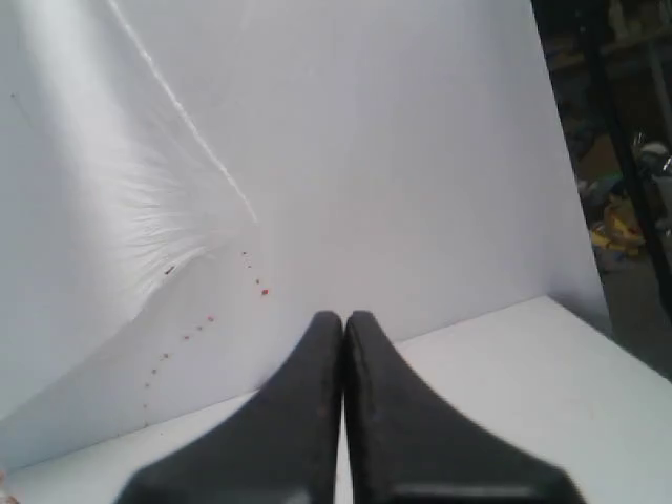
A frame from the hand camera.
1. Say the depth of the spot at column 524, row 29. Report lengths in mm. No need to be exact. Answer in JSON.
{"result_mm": 634}
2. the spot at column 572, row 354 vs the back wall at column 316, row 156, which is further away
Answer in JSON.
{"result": "back wall at column 316, row 156"}
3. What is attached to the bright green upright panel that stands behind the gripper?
The upright panel behind the gripper is white rather than green, and only small reddish marks are visible on it.
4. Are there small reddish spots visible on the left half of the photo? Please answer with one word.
Yes
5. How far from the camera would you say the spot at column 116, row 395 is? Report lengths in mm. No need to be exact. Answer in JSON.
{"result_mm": 748}
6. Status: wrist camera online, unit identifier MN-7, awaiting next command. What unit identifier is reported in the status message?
The reported unit identifier is MN-7.
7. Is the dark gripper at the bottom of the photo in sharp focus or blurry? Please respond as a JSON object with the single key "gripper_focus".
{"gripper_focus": "blurry"}
